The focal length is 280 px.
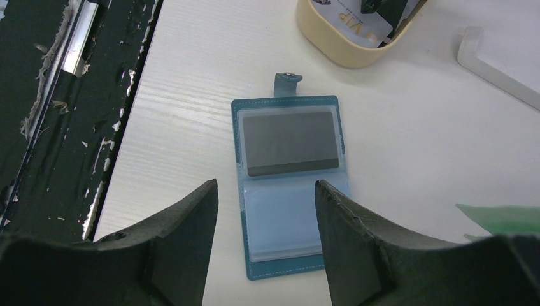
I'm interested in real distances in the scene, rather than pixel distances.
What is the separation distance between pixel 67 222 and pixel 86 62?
13.7 centimetres

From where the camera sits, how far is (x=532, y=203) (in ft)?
0.964

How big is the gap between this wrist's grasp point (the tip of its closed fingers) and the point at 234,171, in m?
0.103

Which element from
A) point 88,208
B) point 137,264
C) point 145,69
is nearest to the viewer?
point 137,264

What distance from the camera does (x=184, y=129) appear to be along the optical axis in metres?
0.247

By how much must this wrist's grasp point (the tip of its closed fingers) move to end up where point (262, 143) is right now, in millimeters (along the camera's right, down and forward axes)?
(-4, -26, 98)

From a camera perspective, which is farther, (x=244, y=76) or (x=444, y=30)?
(x=444, y=30)

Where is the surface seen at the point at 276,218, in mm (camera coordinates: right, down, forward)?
(6, 55, 236)

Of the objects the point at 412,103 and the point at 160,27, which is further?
the point at 412,103

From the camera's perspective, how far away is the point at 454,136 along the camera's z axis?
0.953 feet

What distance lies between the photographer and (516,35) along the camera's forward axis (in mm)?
323

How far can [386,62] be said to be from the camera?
29.0 centimetres

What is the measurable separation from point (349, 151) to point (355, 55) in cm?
9.3

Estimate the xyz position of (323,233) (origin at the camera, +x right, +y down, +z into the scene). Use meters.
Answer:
(0.025, 0.036, 0.127)

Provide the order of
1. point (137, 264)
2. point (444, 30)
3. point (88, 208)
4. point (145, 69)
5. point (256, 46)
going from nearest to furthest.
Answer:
1. point (137, 264)
2. point (88, 208)
3. point (145, 69)
4. point (256, 46)
5. point (444, 30)

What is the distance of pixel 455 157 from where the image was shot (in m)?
0.287

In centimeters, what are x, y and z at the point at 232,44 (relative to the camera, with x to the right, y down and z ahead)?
(-3.5, -10.6, 26.7)

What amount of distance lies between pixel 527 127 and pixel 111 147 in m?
0.433

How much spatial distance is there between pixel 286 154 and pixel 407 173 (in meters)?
0.127

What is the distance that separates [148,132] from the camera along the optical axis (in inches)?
9.51

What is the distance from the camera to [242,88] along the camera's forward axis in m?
0.261

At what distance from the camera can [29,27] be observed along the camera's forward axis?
0.769 feet

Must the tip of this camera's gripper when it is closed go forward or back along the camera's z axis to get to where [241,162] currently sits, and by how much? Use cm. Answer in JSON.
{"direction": "forward", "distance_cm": 9.4}

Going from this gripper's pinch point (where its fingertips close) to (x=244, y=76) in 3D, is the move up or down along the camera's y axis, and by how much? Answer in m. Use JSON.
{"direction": "up", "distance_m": 0.091}

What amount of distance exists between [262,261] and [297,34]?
219 millimetres

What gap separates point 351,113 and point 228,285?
19.6 cm

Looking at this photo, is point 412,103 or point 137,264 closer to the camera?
point 137,264
